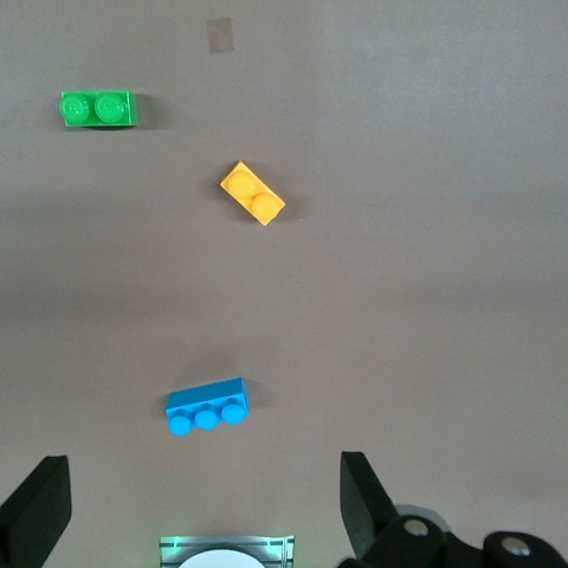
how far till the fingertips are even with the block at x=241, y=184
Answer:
29.9cm
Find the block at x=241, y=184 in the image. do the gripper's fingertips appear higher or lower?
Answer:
lower
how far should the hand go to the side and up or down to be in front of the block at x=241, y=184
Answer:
right by 1.5cm; up by 14.0cm
